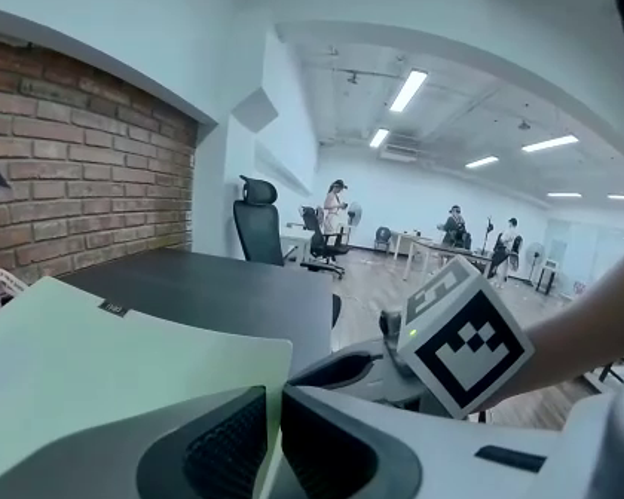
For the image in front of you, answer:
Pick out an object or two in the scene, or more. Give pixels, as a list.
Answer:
- thin green sheet [88, 370]

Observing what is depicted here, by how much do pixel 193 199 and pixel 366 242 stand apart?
4580 millimetres

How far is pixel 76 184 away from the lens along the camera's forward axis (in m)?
0.478

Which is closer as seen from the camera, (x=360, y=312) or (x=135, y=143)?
(x=135, y=143)

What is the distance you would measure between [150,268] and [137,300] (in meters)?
0.279

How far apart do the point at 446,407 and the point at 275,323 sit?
396mm

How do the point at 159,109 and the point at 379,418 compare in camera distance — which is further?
the point at 159,109

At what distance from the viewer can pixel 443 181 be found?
511.4cm

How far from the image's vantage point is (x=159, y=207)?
2.996ft

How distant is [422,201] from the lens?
5.177 metres

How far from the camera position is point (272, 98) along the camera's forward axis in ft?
4.086

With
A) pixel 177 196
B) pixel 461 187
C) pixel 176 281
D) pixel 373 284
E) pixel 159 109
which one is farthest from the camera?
pixel 461 187

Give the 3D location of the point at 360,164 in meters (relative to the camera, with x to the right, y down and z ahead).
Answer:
(1.131, -1.972, 5.115)

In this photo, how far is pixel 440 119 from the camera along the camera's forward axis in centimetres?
392.7

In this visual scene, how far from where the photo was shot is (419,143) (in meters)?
5.035

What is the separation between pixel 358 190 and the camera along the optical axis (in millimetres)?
5184

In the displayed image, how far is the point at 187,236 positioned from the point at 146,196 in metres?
0.400

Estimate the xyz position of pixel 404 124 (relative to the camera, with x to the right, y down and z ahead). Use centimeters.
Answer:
(201.0, -267.7, 446.6)
